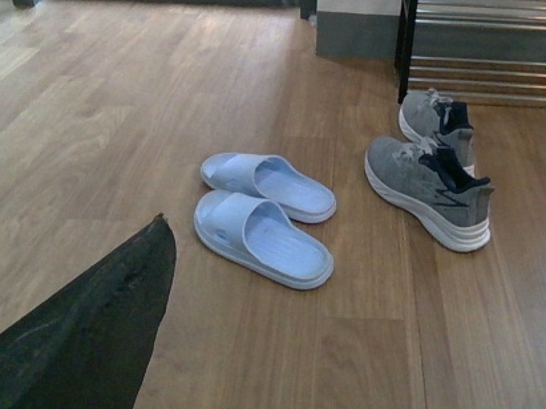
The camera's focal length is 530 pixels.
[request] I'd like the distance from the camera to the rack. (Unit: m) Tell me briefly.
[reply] Roughly 1.294m.
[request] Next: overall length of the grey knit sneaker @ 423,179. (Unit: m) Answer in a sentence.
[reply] I make the grey knit sneaker @ 423,179 about 0.242m.
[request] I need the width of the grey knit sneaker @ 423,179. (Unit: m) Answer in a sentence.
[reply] I'd say 0.117m.
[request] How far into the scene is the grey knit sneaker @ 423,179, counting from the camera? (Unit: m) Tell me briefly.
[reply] Depth: 0.838m.
